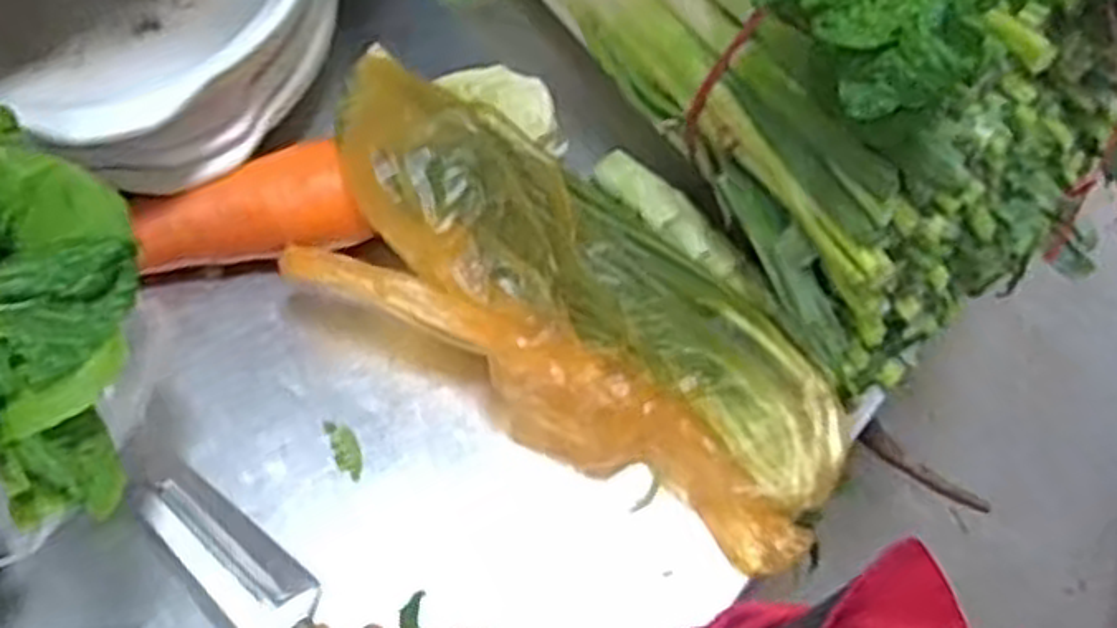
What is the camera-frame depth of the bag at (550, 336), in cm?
68.2
